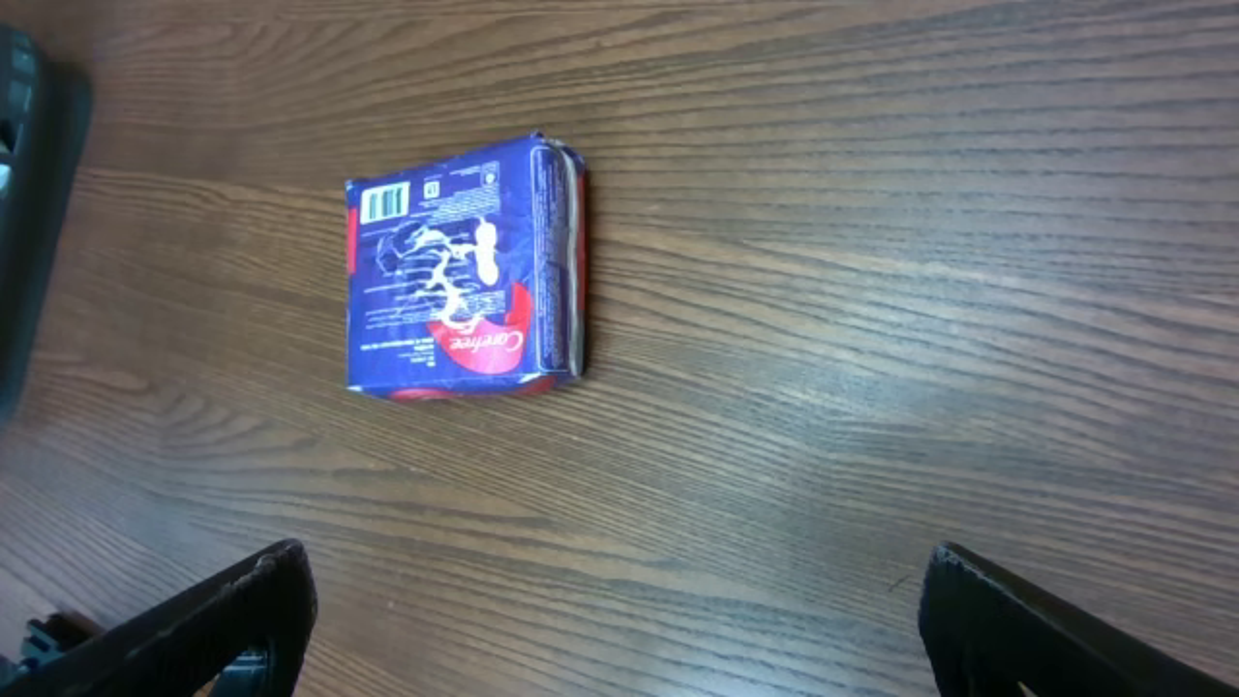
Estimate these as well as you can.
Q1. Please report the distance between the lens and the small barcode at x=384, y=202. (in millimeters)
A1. Roughly 329 millimeters from the viewpoint.

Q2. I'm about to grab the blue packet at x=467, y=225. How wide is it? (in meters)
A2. I'd put it at 0.126 meters.

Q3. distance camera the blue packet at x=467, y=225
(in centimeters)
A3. It's roughly 30.5 centimeters from the lens.

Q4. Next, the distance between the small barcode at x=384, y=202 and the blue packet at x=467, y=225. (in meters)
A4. About 0.057 meters apart.

